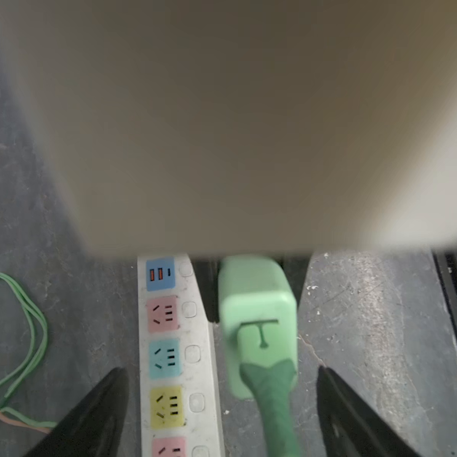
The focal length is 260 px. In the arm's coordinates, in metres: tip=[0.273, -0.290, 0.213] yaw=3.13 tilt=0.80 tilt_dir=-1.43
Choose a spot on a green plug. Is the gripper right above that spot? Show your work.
Green plug: at (255, 316)
Where the gripper would land: (249, 341)
Error right in the image ≈ 0.014 m
Error up in the image ≈ 0.020 m
Image right, in the arm's axes = (cos(yaw), sin(yaw)) = (cos(3.13), sin(3.13)) = (-1.000, 0.012)
Image up, in the arm's axes = (-sin(yaw), cos(yaw)) = (-0.012, -1.000)
Move = error right * image right + error up * image up = 0.014 * (-1.000, 0.012) + 0.020 * (-0.012, -1.000) = (-0.014, -0.020) m
Target = tip + move = (0.273, -0.290) + (-0.014, -0.020) = (0.259, -0.310) m
Distance to move = sqrt((-0.014)^2 + (-0.020)^2) = 0.024 m
Lined up (within 0.02 m)? 0.024 >= 0.02, so no
